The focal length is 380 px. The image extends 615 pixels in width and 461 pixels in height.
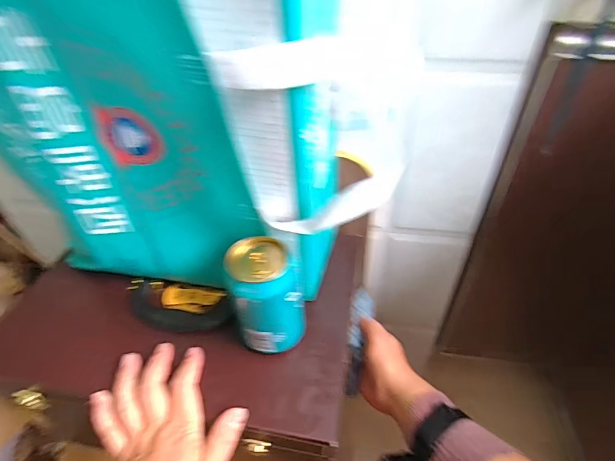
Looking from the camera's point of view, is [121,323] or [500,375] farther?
[500,375]

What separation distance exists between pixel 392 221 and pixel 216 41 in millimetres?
376

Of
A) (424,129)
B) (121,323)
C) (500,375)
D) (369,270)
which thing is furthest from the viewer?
(500,375)

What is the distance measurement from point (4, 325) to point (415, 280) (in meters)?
0.573

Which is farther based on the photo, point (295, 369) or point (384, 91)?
point (384, 91)

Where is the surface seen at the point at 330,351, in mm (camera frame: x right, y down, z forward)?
(24, 126, 396)

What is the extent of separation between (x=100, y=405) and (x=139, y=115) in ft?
0.851

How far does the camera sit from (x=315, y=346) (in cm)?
40.1

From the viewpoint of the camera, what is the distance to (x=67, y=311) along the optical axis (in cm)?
51.0

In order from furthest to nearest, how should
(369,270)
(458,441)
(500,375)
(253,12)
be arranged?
(500,375) → (369,270) → (458,441) → (253,12)

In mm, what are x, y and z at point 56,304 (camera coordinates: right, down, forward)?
(-326, 97, 504)

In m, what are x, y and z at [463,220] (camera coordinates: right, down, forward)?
(0.222, -0.014, 0.533)

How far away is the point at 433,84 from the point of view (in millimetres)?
426

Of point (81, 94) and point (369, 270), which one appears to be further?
point (369, 270)

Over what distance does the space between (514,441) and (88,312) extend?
2.817 feet

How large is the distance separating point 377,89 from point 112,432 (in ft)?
1.417

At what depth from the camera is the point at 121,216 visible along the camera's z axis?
37.8cm

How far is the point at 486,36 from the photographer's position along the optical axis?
38.4 cm

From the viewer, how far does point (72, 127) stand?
0.320 m

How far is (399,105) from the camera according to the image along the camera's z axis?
441 mm

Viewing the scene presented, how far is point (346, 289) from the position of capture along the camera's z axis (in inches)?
17.40

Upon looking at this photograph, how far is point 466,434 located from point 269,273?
0.757 feet

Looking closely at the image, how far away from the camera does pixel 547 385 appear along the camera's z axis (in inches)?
29.45
